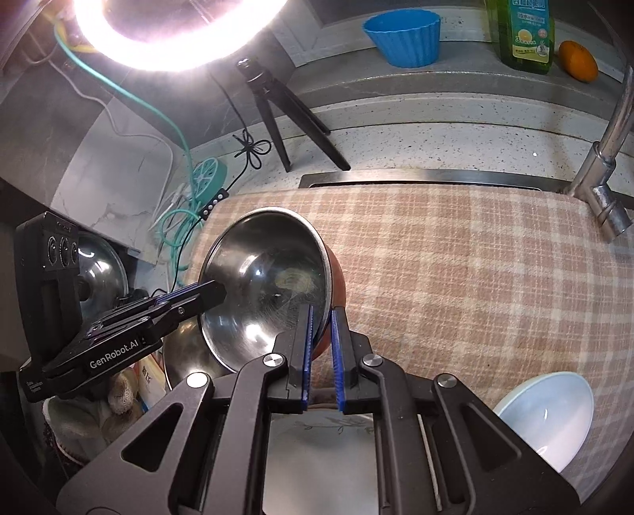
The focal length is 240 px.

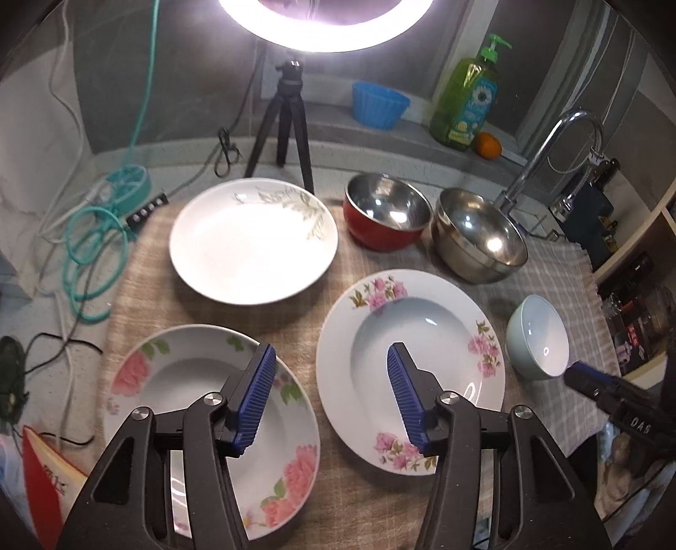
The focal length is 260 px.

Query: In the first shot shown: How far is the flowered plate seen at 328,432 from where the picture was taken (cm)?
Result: 18.1 cm
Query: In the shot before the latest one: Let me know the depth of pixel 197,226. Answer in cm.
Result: 47.1 cm
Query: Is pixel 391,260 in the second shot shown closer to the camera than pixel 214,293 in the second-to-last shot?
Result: No
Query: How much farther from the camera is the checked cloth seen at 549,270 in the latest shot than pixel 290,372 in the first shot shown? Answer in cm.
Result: 32.3 cm
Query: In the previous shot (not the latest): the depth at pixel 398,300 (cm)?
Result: 21.9 cm
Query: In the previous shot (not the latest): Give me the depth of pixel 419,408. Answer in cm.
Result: 6.3 cm
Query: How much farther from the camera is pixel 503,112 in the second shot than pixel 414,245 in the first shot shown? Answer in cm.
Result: 26.0 cm
